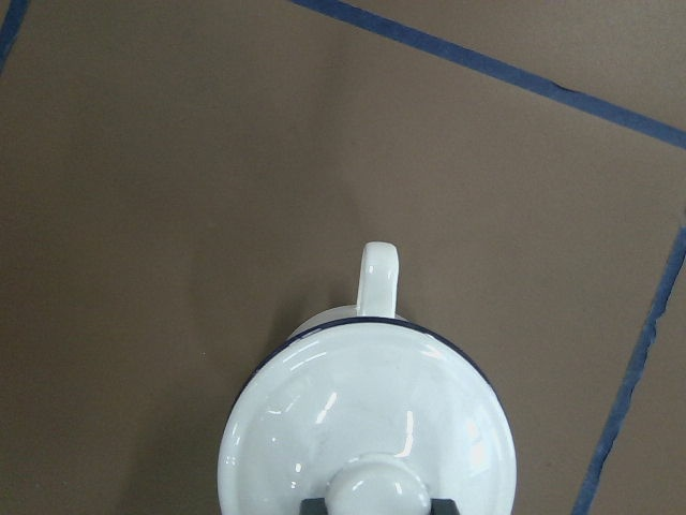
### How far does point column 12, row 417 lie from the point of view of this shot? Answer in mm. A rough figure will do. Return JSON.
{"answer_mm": 282}

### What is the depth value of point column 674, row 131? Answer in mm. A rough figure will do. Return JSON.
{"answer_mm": 285}

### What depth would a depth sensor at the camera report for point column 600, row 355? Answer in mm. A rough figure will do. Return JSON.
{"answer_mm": 290}

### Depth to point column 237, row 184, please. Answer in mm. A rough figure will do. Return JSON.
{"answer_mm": 280}

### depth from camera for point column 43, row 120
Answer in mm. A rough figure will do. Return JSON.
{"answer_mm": 276}

